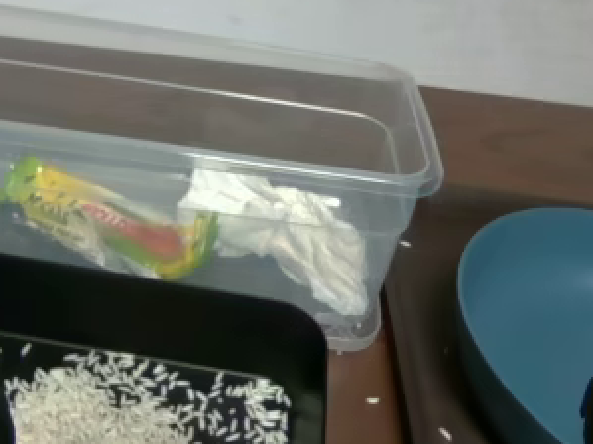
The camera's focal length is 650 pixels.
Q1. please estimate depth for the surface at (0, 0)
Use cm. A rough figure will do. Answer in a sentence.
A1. It's about 56 centimetres away.

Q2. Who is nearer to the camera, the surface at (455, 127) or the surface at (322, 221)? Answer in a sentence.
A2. Pretty sure it's the surface at (322, 221).

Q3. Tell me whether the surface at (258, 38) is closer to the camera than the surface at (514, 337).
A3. no

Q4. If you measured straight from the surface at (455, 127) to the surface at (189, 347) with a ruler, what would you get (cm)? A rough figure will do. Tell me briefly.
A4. Around 35 centimetres.

